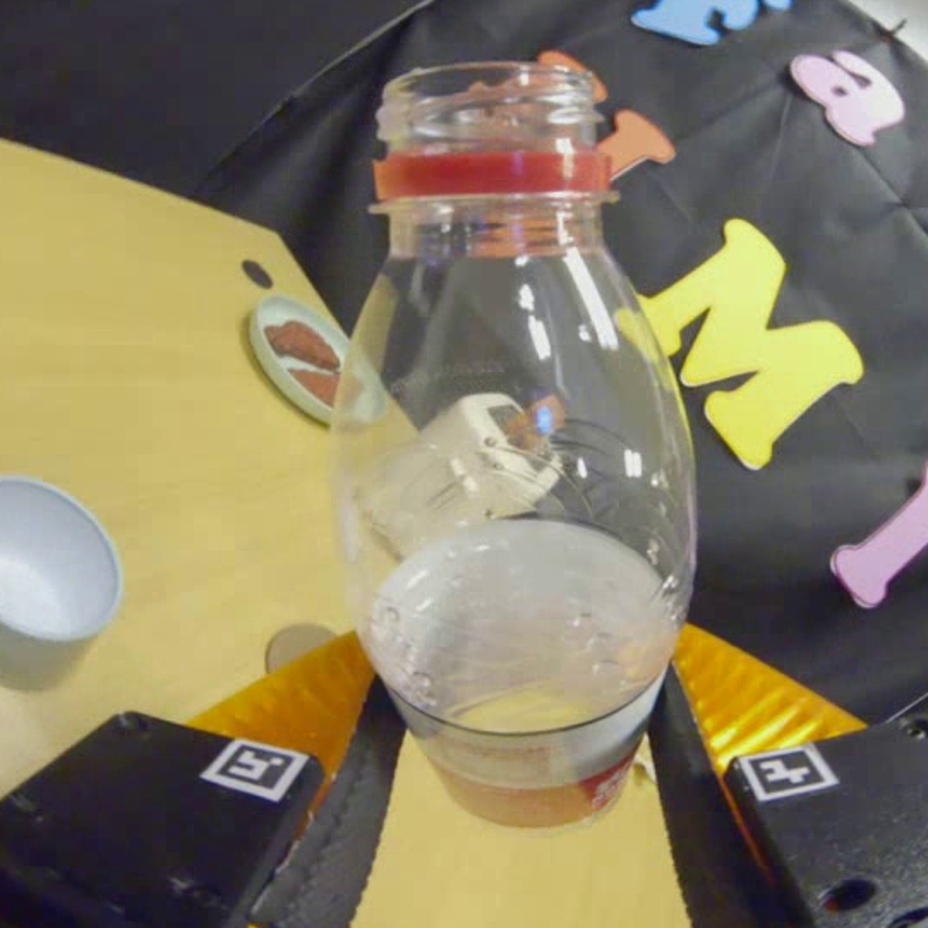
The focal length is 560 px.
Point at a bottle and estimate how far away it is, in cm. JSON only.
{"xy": [513, 448], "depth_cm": 7.7}
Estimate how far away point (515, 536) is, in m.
0.080
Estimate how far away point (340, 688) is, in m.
0.102
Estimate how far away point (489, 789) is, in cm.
10.2
